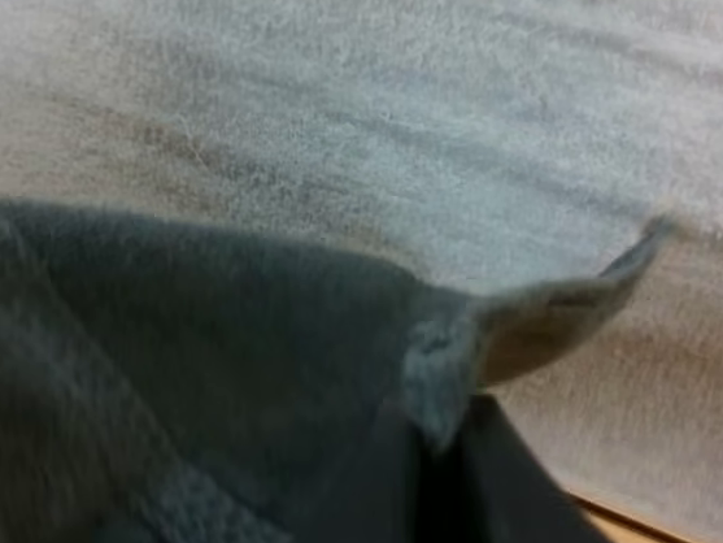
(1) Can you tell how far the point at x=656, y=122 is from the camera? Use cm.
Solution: 37.7 cm
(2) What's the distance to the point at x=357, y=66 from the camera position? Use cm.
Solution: 42.9 cm
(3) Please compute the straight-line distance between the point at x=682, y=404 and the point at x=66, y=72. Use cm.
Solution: 39.7 cm
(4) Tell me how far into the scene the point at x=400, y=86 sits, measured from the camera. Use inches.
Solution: 16.6 in
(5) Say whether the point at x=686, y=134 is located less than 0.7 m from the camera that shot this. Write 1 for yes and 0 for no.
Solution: 1
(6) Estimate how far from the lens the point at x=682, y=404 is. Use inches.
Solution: 14.6 in
